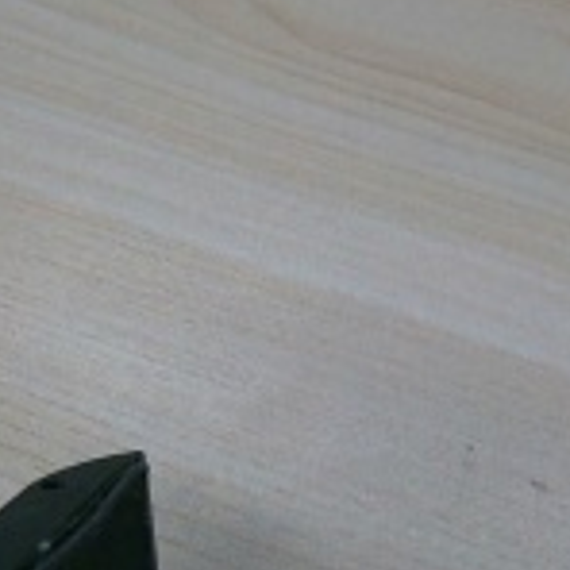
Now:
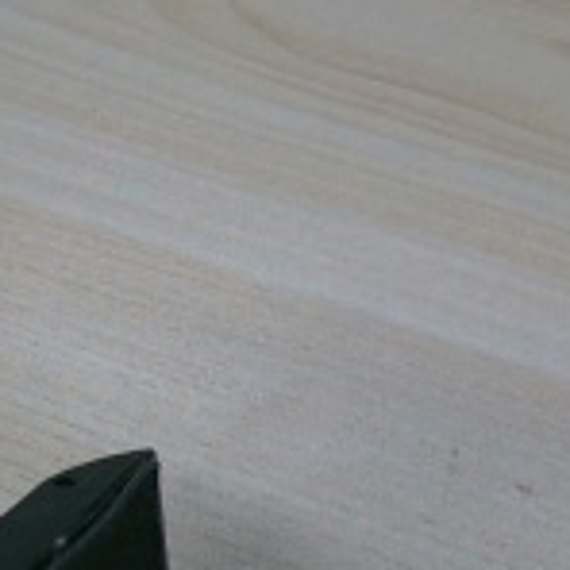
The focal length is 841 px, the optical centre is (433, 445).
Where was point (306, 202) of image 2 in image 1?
[321, 195]
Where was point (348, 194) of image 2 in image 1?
[364, 188]
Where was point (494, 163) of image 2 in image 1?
[511, 159]
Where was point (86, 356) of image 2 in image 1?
[101, 347]
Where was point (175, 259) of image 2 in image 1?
[190, 252]
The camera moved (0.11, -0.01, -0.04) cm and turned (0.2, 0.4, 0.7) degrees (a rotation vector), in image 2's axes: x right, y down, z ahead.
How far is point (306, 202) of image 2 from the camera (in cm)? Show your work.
Same point in image 1: (321, 195)
Lens distortion: small
Corrected for the turn = (321, 195) rotated by (-0.2, -0.4, -0.7) degrees = (312, 199)
Parallax in x = 312 - 306 = 6 px, too small to triangulate
Depth ≈ 13.5 cm
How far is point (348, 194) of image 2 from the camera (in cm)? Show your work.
Same point in image 1: (364, 188)
Lens distortion: small
Corrected for the turn = (364, 188) rotated by (-0.2, -0.4, -0.7) degrees = (355, 192)
Parallax in x = 355 - 348 = 7 px, too small to triangulate
Depth ≈ 13.6 cm
